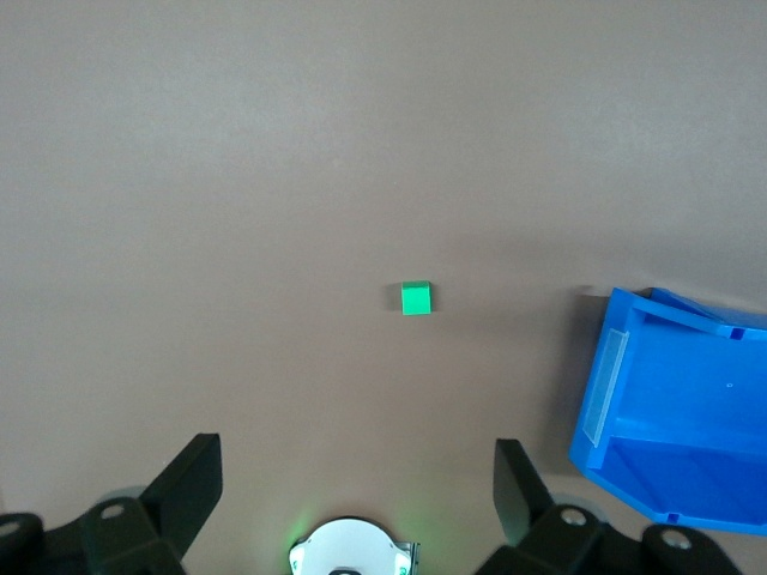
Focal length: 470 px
Lining the jaws up with the green cube requires a translation of 4.6 cm right and 2.5 cm up.
The camera is separated from the green cube by 58.0 cm.
